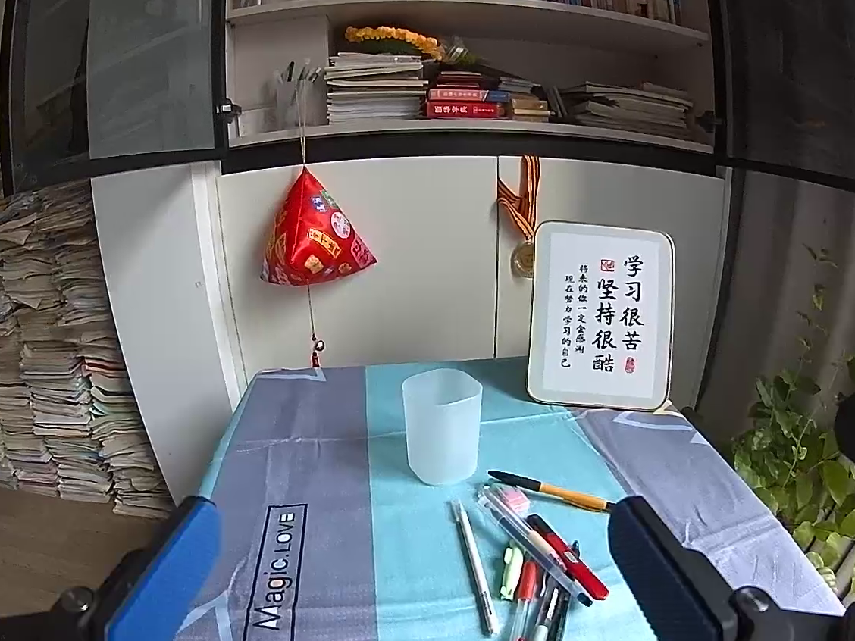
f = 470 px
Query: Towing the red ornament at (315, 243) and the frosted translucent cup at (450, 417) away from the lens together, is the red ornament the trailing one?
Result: No.
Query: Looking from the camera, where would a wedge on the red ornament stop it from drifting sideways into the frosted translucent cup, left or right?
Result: Right.
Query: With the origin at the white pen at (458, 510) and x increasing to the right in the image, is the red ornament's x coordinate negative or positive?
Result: Negative.
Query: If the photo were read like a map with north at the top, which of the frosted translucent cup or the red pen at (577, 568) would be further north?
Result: The frosted translucent cup.
